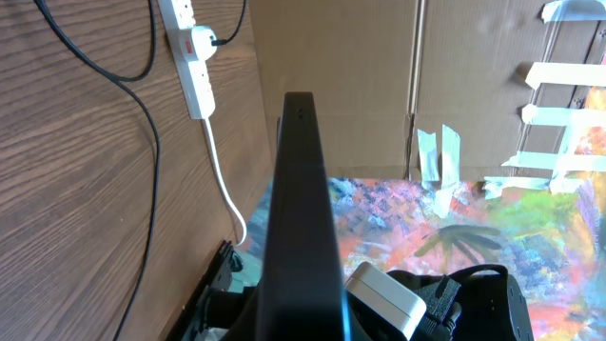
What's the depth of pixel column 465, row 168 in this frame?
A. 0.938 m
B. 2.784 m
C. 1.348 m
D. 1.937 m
A
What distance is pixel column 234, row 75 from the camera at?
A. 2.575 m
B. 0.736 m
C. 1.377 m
B
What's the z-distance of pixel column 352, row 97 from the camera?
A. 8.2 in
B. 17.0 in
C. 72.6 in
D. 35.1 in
D
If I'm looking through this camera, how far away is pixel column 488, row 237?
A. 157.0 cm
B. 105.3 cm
B
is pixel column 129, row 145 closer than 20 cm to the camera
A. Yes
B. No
B
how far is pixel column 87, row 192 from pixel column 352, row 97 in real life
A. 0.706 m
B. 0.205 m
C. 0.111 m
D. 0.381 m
A
